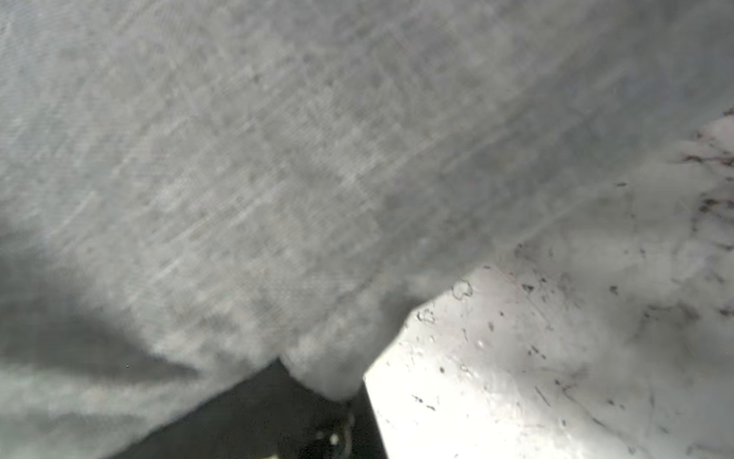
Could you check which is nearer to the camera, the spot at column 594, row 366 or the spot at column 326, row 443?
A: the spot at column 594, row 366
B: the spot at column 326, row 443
B

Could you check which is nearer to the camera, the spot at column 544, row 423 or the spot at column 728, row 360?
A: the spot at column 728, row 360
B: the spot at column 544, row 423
A

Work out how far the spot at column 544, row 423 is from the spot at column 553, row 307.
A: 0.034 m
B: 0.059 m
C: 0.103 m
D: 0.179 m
A

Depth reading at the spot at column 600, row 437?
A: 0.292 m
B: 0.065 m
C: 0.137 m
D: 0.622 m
C

